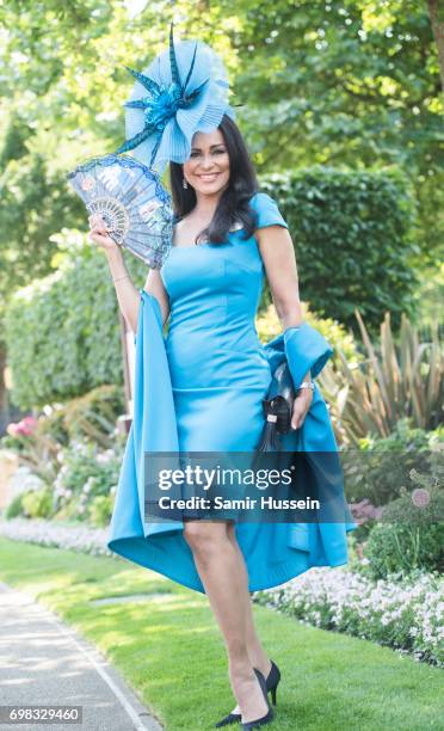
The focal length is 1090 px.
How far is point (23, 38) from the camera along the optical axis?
426 inches

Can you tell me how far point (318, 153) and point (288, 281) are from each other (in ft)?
39.3

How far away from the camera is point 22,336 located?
1788cm

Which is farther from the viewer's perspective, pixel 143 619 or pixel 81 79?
pixel 81 79

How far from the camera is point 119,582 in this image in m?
7.96

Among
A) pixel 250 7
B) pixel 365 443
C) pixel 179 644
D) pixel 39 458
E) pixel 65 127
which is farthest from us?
pixel 39 458

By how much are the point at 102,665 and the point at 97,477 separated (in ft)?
23.7

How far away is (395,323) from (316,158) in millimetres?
4308

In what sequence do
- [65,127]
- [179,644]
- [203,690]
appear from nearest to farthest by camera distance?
1. [203,690]
2. [179,644]
3. [65,127]

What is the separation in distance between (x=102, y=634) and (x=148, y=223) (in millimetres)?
2773

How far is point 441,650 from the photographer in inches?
179

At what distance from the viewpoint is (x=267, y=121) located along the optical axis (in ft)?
44.2

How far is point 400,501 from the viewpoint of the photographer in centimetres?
562

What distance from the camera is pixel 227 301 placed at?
3.81 meters

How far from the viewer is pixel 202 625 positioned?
592 cm

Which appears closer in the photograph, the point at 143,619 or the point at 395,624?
the point at 395,624

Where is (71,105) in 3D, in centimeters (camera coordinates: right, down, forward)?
(-168, -289, 1212)

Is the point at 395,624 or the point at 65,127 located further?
the point at 65,127

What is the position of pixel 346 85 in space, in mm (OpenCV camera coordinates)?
(1713, -3845, 14969)

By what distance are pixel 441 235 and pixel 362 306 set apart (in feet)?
17.0

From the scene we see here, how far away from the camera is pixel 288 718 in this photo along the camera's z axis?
148 inches

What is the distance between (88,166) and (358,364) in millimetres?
5034

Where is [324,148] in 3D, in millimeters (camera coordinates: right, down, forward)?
(1432, -3040, 15289)
